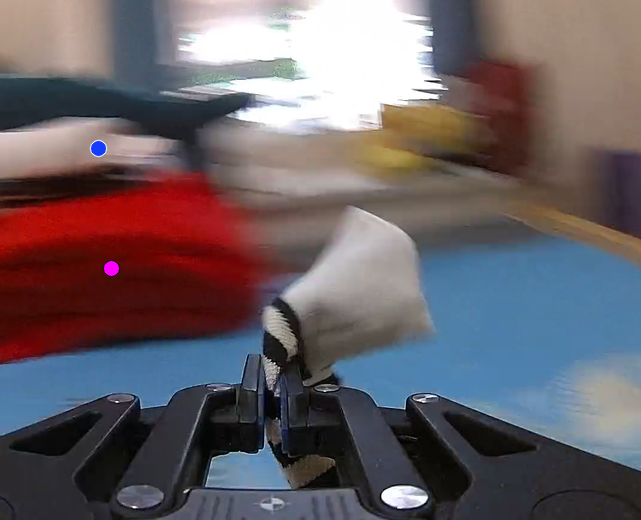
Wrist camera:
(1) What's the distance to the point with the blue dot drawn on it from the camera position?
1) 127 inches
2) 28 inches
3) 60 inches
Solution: 2
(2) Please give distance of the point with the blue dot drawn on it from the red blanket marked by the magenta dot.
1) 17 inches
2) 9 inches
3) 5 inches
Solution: 2
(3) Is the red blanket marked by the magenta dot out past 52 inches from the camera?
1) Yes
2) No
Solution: 2
